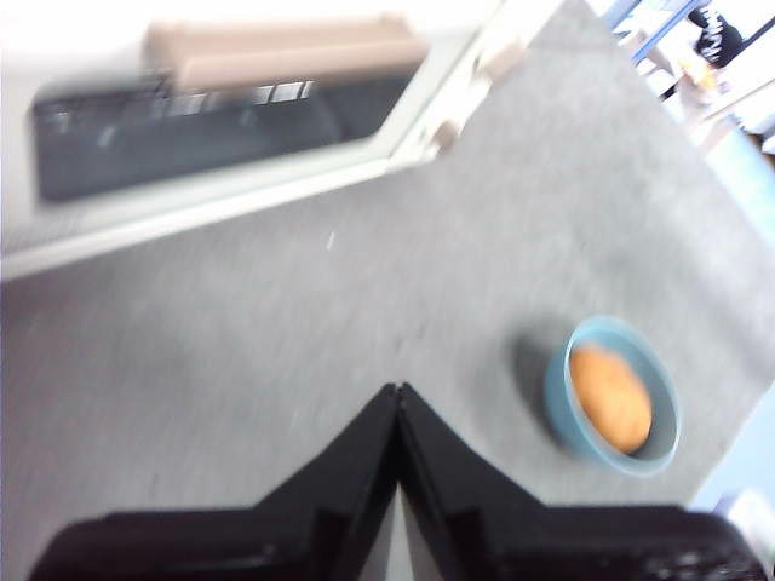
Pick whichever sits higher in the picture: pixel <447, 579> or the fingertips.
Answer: The fingertips
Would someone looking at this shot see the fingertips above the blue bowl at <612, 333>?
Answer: No
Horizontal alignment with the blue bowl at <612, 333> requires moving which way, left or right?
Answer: Right
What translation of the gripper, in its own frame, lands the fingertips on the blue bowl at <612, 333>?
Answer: 18.4 cm to the right; 12.9 cm down; 32.6 cm forward
